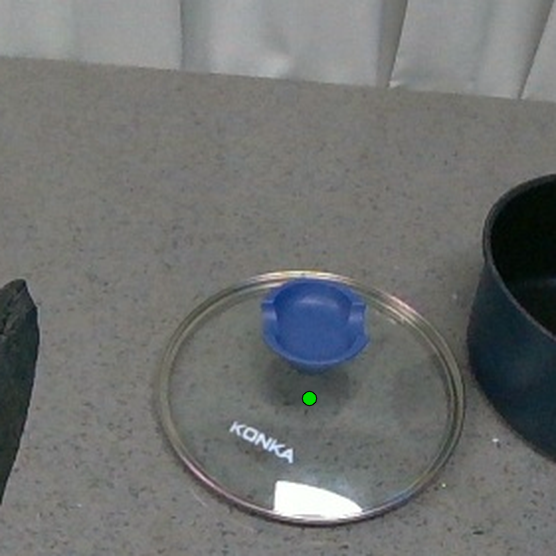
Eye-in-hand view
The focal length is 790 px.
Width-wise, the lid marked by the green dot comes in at 168 mm.
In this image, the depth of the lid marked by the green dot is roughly 435 mm.
